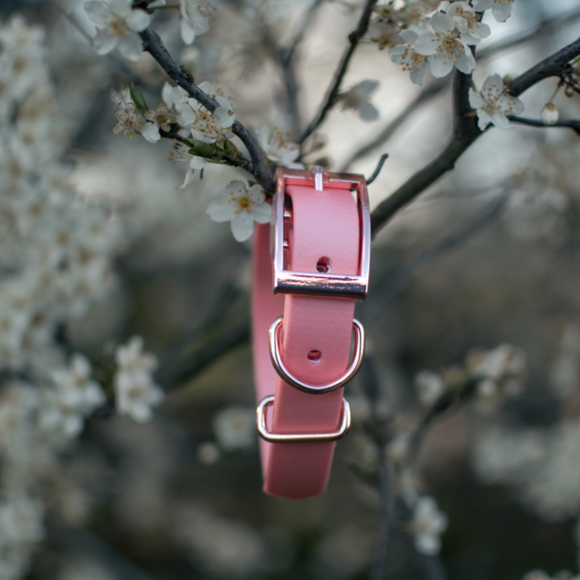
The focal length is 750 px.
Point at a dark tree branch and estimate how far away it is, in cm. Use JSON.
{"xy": [211, 106], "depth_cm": 24.3}
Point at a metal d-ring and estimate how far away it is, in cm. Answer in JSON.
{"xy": [316, 386], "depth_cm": 26.1}
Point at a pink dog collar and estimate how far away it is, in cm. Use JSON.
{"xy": [308, 324], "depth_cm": 25.9}
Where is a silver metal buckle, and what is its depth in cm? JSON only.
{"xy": [281, 244], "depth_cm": 25.2}
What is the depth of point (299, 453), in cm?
28.4
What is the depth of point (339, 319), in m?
0.26
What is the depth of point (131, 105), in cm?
25.0
